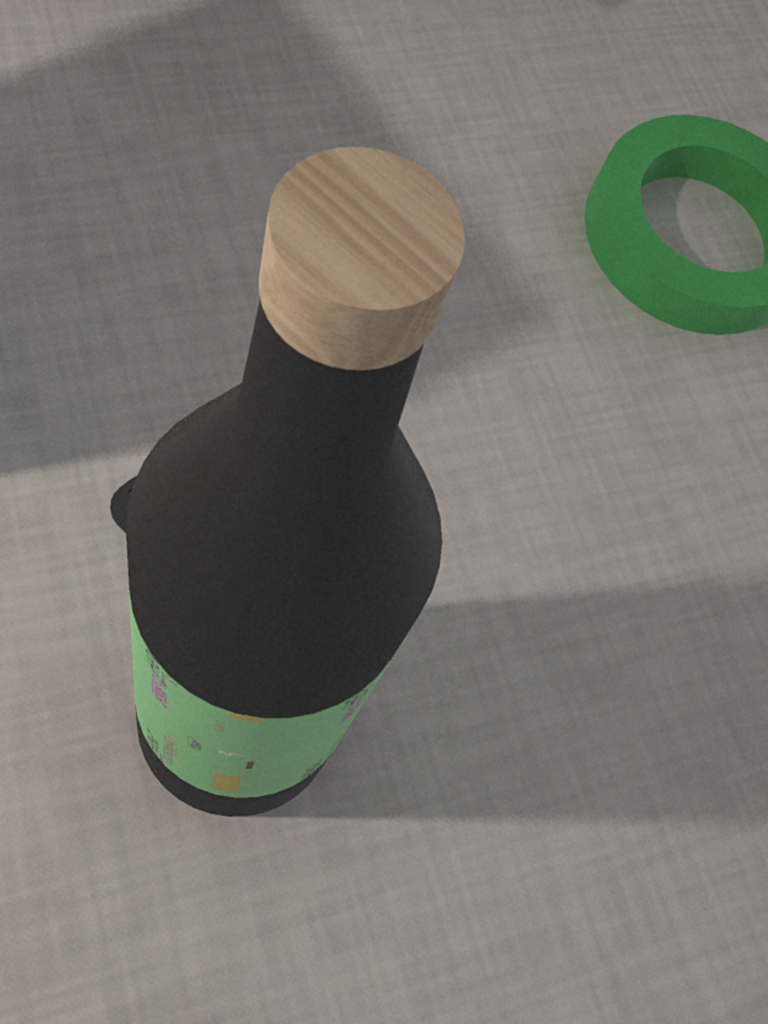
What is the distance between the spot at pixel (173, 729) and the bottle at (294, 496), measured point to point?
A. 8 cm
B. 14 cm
B
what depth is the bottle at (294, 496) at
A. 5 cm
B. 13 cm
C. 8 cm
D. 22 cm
D
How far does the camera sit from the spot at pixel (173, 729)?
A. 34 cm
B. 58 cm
A
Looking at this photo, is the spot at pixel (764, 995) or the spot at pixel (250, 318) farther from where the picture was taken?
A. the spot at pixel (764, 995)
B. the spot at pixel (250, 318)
B
